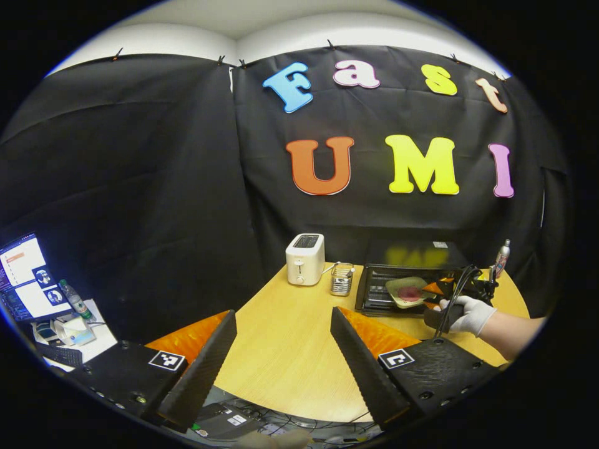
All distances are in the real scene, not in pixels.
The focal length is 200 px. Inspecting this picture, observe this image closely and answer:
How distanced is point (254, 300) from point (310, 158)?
695 mm

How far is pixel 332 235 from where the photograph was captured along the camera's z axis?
883 mm

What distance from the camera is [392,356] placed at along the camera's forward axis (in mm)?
66

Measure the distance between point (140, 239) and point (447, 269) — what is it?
0.932 m

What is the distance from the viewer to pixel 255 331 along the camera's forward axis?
464mm

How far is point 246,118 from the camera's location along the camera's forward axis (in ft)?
2.658

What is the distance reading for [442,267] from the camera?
40.5 centimetres

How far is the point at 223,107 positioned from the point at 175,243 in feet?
2.302

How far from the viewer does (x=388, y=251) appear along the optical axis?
1.771 ft

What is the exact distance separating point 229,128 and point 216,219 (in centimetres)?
47.3

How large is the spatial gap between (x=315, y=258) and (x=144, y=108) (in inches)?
34.47

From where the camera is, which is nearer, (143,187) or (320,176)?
(143,187)

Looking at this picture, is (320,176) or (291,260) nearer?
(291,260)

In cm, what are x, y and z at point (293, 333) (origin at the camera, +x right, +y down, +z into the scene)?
(-1.1, 33.2, 45.9)

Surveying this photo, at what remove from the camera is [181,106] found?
0.544m

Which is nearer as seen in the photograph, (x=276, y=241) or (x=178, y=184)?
(x=178, y=184)

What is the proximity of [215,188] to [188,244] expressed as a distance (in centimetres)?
27.9

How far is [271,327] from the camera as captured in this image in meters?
0.485

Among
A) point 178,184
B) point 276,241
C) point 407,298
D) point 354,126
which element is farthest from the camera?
point 276,241

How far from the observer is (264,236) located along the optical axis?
3.357ft

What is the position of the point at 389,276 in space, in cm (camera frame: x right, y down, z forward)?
(30.7, 19.6, 60.3)

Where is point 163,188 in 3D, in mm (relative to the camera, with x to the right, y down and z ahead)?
(-474, -150, 573)

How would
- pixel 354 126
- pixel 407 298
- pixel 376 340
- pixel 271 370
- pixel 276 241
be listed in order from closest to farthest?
pixel 376 340 → pixel 271 370 → pixel 407 298 → pixel 354 126 → pixel 276 241
